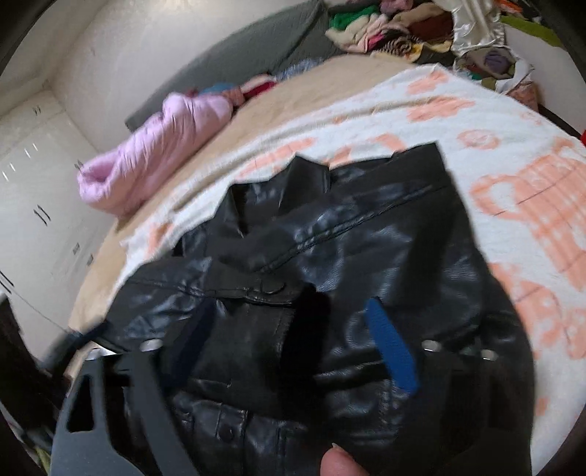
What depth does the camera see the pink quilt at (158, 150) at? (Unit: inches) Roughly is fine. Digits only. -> 32
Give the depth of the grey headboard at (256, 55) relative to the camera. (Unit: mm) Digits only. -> 1324
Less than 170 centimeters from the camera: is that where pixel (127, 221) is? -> Yes.
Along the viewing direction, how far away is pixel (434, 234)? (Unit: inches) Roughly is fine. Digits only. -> 6
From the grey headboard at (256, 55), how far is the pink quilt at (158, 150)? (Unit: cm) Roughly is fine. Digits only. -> 125
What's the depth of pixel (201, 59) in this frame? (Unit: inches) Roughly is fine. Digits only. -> 53
